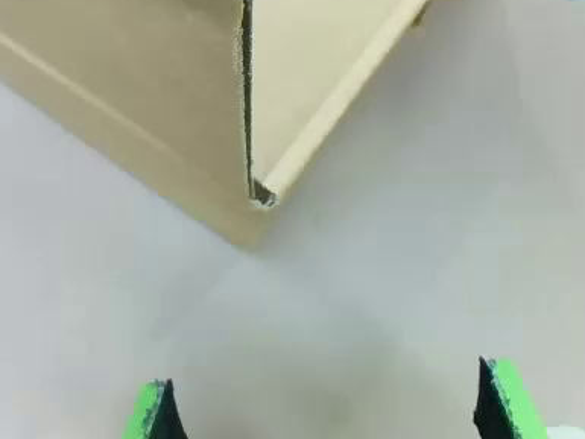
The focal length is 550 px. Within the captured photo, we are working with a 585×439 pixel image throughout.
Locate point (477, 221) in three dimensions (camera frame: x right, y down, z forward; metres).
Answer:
(0.092, 0.000, 0.265)

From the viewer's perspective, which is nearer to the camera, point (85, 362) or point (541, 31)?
point (85, 362)

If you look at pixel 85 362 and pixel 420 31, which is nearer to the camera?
pixel 85 362

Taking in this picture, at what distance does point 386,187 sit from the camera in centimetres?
26.4

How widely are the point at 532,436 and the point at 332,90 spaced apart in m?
0.10

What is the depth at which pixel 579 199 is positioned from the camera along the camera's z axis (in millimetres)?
274

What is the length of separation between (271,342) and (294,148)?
12.4 cm

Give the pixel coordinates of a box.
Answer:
(122, 2)

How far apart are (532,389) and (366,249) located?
11.2cm

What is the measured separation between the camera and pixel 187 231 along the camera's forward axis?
0.822 ft

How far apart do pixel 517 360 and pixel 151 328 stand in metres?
0.18

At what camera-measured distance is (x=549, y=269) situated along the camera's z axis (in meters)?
0.27

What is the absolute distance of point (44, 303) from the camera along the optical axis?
238mm

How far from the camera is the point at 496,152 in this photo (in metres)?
0.27

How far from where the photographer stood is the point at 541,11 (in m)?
0.29

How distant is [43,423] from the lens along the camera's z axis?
228 millimetres

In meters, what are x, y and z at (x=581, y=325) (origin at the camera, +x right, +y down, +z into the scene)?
(0.152, 0.054, 0.261)
